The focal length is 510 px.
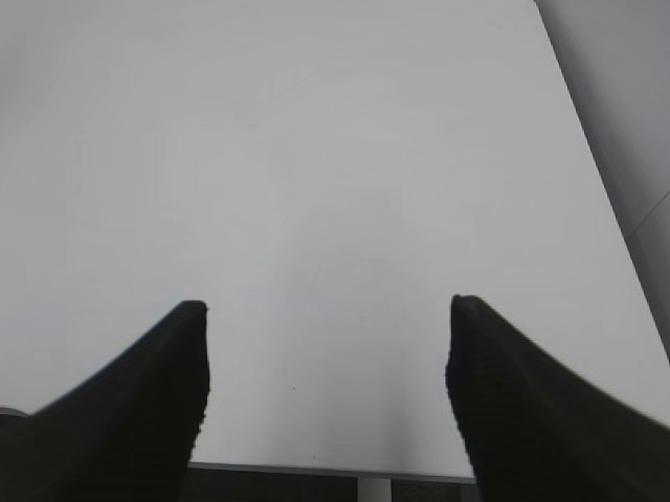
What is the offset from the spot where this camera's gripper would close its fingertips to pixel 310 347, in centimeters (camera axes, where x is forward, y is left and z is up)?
(23.2, 1.8, -5.4)

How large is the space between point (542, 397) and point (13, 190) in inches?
17.36

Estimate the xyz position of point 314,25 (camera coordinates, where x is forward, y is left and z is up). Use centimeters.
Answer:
(57.7, 2.6, 23.1)

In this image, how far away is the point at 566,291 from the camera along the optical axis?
0.397 m

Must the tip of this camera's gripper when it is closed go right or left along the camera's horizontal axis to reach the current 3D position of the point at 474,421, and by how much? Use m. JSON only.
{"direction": "right", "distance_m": 0.029}

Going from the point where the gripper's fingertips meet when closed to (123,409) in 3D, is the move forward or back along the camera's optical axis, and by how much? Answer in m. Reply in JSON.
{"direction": "back", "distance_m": 0.046}

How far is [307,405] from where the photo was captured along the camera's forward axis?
1.087ft

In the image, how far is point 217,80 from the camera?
50.8 centimetres

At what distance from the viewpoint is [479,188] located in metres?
0.453

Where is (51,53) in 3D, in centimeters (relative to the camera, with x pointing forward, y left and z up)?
(50.9, 28.1, 17.5)

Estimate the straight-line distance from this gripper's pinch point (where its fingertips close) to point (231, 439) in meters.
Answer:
0.228

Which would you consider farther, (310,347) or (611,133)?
(611,133)

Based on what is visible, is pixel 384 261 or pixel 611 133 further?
pixel 611 133

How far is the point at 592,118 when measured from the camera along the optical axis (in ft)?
1.818

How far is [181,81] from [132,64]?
0.054 metres

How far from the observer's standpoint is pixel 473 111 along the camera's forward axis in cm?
51.3

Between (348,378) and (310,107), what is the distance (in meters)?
0.269

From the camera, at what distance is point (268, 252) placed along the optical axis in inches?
15.56

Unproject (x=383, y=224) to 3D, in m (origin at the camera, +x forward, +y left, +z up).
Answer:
(0.421, -0.038, 0.006)

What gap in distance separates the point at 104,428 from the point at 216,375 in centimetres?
27.9

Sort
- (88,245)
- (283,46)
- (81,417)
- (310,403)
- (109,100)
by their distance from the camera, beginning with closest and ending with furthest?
1. (81,417)
2. (310,403)
3. (88,245)
4. (109,100)
5. (283,46)

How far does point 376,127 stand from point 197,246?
20.5 cm

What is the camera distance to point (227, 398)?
12.96 inches

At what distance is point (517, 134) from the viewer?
49.9 centimetres

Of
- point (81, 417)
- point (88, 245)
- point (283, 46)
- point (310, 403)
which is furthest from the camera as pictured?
point (283, 46)

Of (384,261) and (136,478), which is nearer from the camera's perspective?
(136,478)

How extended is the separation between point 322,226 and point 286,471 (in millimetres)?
181
